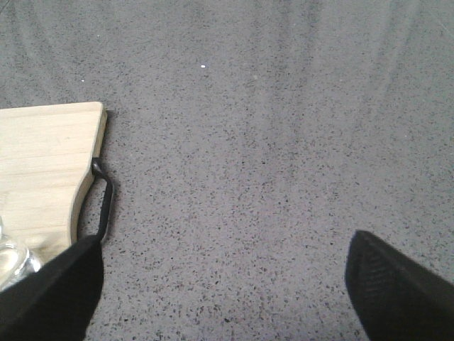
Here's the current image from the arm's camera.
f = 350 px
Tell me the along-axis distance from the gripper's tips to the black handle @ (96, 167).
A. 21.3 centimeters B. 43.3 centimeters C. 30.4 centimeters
A

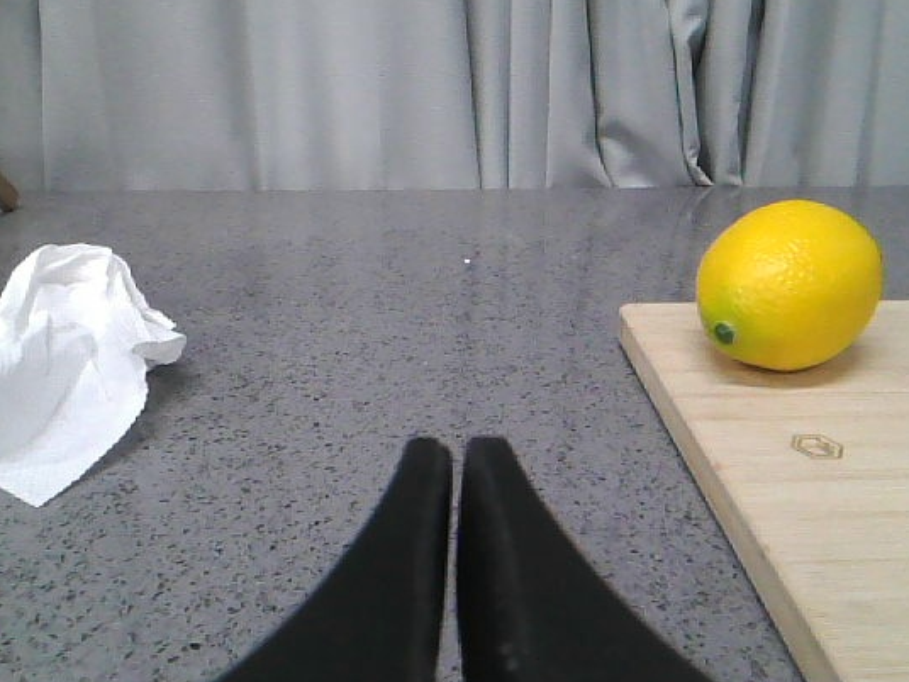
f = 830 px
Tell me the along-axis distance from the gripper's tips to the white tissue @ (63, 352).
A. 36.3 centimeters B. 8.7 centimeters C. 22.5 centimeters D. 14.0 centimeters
C

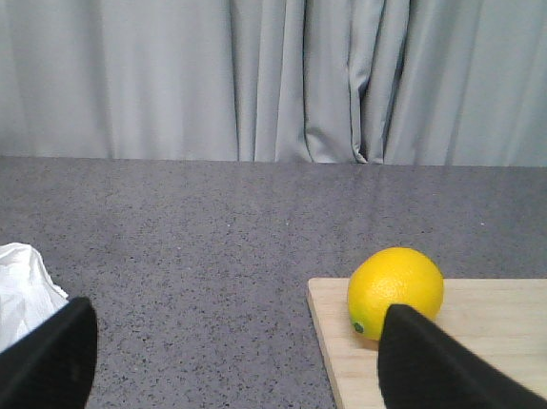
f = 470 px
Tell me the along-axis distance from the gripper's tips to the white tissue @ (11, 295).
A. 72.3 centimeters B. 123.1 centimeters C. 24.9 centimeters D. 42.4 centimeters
C

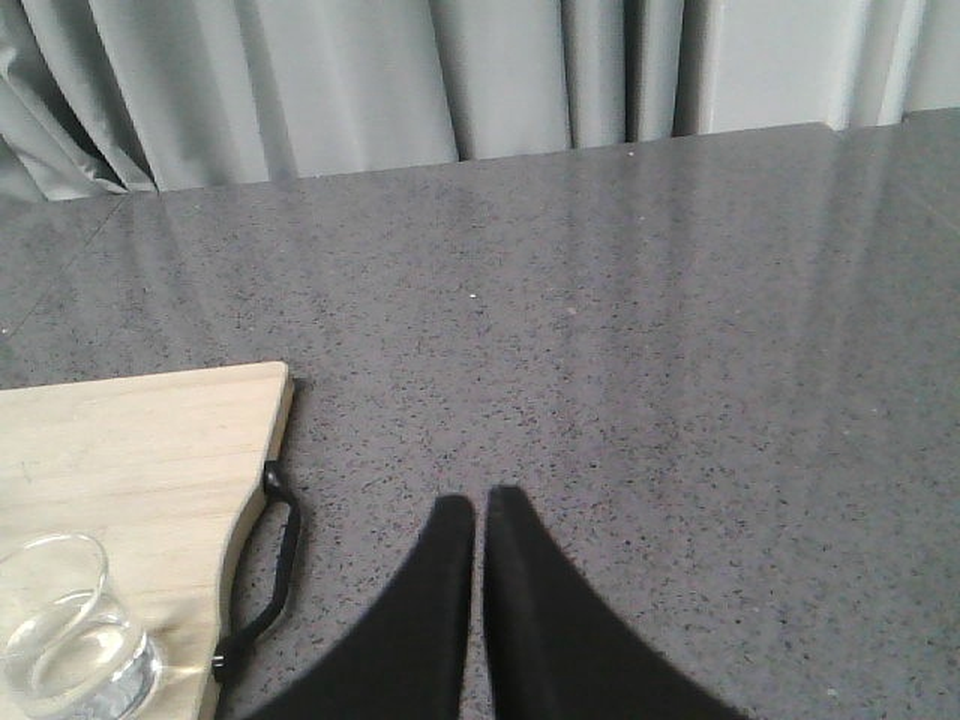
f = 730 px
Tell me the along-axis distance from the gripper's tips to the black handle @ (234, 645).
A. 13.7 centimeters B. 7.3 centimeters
A

